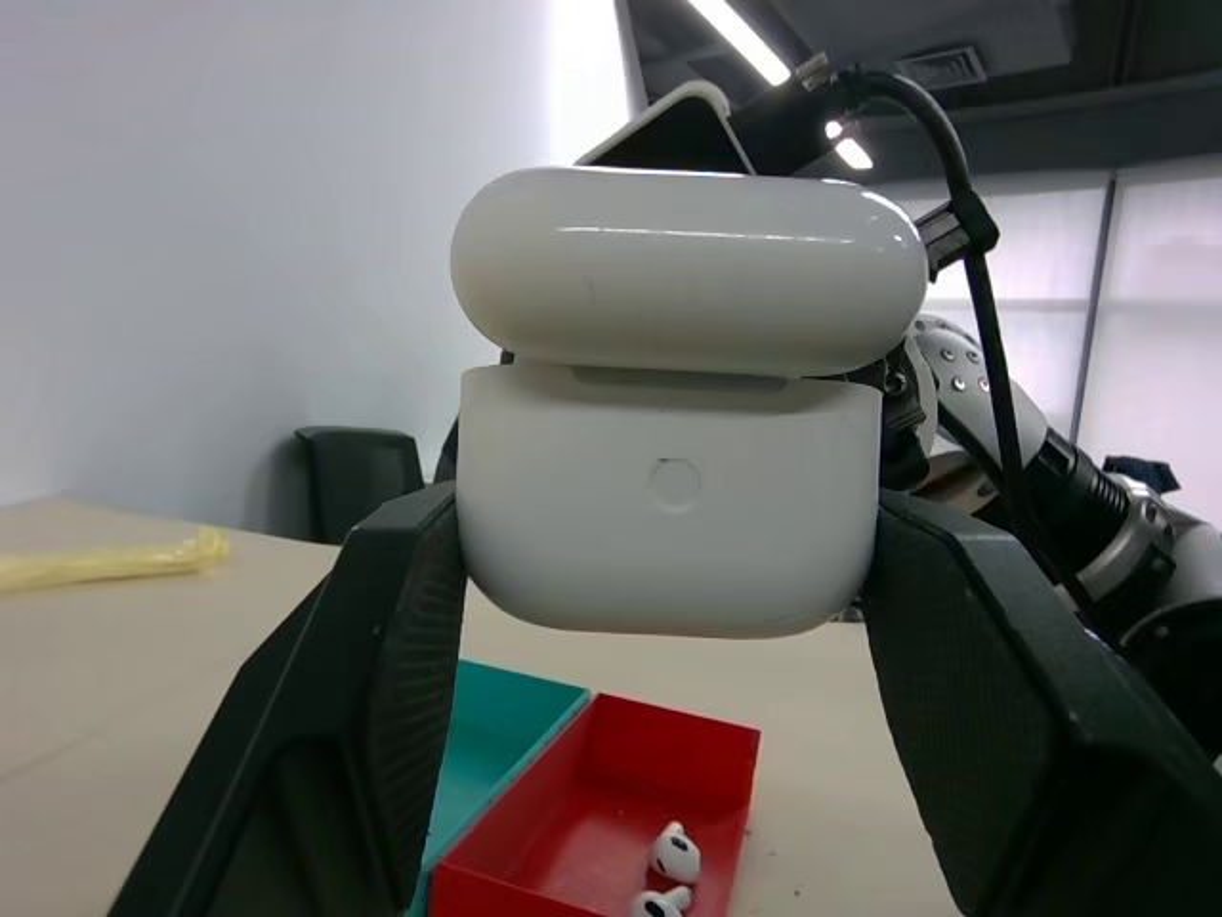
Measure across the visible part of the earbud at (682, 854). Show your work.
Real span ≈ 1.8 cm
Endpoints: (654, 842), (700, 862)
Span in the image = √((700 - 654)² + (862 - 842)²) = 50 px
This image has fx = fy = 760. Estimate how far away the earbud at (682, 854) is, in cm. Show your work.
Depth = focal length · real span / span in the image = 760 · 1.8 / 50 = 27.4 cm
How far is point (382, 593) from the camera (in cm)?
7.0
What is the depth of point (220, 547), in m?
0.63
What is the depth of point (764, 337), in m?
0.08
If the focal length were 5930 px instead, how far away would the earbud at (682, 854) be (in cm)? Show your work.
Depth = focal length · real span / span in the image = 5930 · 1.8 / 50 = 213.5 cm
